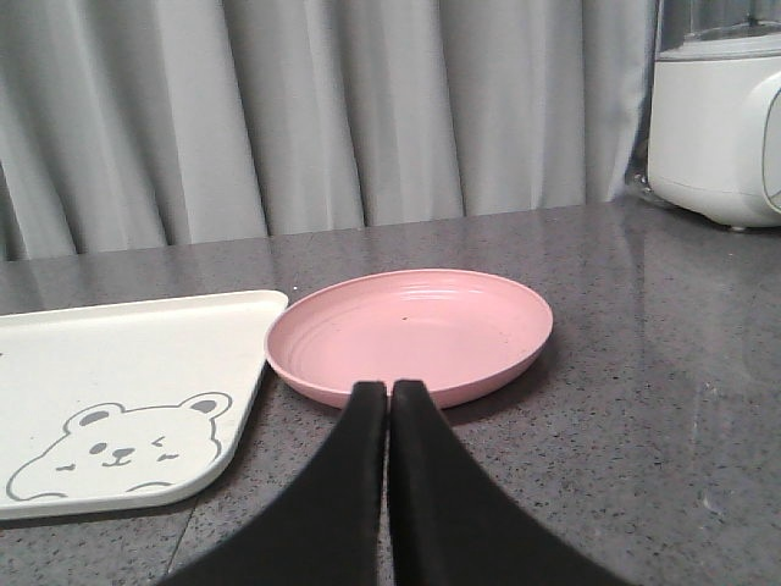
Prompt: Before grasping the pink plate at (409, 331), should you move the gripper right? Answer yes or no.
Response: Yes.

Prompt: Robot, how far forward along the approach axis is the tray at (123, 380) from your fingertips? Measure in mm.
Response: 281 mm.

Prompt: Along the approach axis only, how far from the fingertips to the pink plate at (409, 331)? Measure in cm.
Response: 31.4 cm.

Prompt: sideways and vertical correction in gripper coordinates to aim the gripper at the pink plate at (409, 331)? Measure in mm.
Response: 18 mm to the right and 135 mm down.

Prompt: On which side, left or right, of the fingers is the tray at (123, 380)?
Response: Left.

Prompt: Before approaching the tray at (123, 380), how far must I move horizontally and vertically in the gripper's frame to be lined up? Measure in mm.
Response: 188 mm to the left and 156 mm down.

